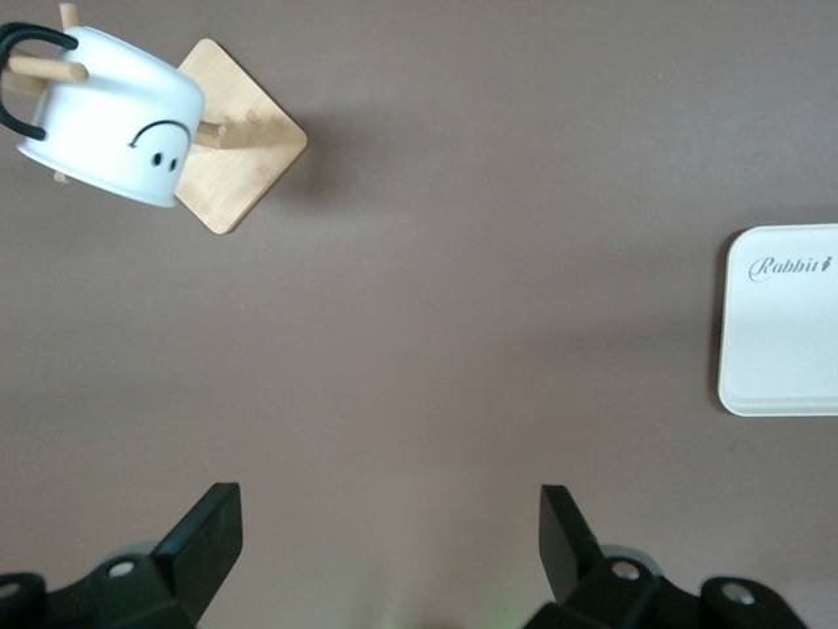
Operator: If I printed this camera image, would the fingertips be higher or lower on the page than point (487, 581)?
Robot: In the camera image, the fingertips appear higher than point (487, 581).
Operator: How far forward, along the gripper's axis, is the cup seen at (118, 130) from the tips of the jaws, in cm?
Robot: Approximately 16.3 cm.
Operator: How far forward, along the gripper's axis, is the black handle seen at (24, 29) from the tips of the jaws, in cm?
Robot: Approximately 13.6 cm.
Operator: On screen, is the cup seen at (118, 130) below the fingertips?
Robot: No.
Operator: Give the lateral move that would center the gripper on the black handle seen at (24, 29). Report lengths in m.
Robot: Around 0.212 m left.
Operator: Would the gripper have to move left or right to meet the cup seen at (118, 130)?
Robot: left
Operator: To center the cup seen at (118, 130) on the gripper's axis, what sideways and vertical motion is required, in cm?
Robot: Move the gripper 17.9 cm left and 16.6 cm up.
